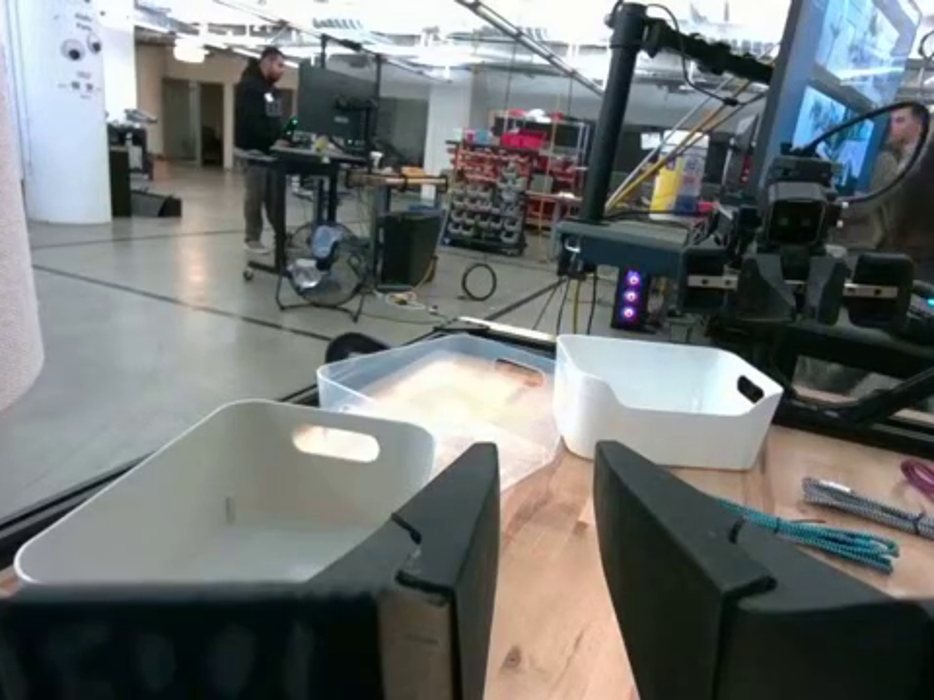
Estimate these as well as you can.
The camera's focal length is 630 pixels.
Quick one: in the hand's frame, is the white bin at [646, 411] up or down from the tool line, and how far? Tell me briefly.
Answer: Shift 0.138 m down.
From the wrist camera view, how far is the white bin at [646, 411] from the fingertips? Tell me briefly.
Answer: It's 0.362 m.
